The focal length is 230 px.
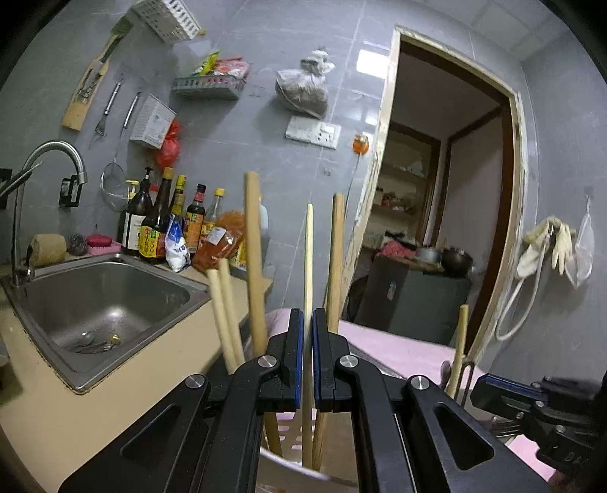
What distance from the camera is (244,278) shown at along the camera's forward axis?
655 mm

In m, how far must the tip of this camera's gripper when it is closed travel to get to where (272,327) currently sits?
0.342

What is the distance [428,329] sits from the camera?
1.142m

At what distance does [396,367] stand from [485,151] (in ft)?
5.239

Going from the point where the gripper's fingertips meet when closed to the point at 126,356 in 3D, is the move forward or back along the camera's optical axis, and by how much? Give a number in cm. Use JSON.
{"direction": "forward", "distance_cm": 7.0}

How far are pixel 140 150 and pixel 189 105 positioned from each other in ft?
0.920

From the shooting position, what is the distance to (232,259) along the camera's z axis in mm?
652

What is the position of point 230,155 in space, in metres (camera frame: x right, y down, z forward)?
(-0.252, -0.342, 0.713)

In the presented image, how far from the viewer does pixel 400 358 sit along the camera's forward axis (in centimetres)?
38.8

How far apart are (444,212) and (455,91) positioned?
39.88 inches

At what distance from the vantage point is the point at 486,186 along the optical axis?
110.6 cm

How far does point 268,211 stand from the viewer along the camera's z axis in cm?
73.1

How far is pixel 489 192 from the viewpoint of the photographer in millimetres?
1065

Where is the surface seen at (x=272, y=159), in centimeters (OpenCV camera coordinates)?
(-10.3, -31.5, 71.0)

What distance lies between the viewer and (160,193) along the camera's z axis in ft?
1.760

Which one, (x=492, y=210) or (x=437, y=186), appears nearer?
(x=492, y=210)

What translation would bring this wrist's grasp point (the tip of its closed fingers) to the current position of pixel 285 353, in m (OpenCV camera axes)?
(-0.007, 0.002, -0.047)

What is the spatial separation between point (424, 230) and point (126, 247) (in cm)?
208.8

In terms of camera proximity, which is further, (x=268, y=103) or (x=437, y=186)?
(x=437, y=186)

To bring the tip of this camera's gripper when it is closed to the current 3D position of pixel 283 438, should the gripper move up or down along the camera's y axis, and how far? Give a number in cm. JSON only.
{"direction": "down", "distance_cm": 14.6}

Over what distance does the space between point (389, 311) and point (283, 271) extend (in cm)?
72.1

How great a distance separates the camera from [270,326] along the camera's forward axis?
46.5 centimetres

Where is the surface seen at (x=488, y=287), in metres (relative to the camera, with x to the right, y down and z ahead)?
(0.841, 0.142, 0.815)

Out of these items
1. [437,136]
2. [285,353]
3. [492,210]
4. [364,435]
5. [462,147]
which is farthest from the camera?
[437,136]

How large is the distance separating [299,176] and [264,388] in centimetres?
71.1

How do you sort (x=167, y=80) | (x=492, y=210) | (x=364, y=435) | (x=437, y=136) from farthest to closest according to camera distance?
(x=437, y=136) > (x=492, y=210) > (x=167, y=80) > (x=364, y=435)

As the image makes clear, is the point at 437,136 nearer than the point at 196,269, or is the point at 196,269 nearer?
the point at 196,269
